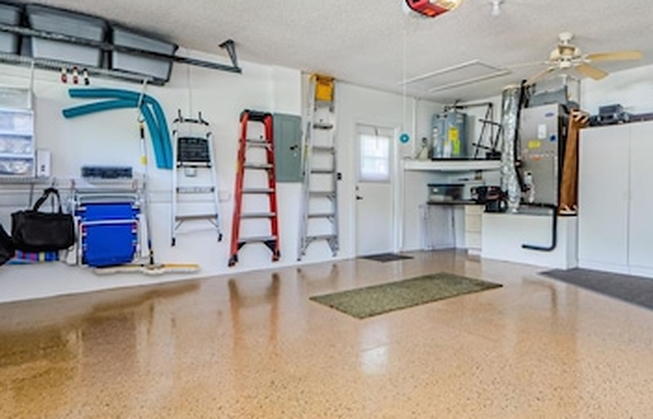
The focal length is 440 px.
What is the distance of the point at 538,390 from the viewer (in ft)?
7.00

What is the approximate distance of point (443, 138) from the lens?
271 inches

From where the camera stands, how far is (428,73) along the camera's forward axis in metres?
5.76

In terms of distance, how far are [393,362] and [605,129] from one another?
4452 millimetres

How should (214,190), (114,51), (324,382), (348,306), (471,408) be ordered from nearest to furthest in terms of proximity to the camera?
(471,408), (324,382), (348,306), (114,51), (214,190)

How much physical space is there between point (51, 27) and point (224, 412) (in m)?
3.82

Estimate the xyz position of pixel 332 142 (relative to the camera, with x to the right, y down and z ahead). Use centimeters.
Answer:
(16, -98, 648)

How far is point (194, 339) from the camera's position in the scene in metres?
3.24

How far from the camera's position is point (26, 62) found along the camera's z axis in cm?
443

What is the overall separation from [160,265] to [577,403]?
4.41m

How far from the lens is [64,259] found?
185 inches

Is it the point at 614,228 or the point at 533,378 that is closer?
the point at 533,378

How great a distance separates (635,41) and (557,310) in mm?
2987

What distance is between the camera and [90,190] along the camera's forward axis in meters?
4.87

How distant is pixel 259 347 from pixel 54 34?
335 centimetres

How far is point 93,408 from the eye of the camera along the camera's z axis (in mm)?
2298

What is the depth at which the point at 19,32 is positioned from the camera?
13.6 ft

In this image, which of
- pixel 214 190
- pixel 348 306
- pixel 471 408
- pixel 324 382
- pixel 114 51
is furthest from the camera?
pixel 214 190

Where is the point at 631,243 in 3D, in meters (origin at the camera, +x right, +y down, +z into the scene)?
(3.80, 0.42, 4.84)

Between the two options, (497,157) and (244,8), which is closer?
(244,8)

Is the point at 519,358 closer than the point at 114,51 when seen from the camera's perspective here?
Yes

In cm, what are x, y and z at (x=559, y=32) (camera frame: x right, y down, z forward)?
(233, -175, 400)

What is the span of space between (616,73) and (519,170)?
1.77 m
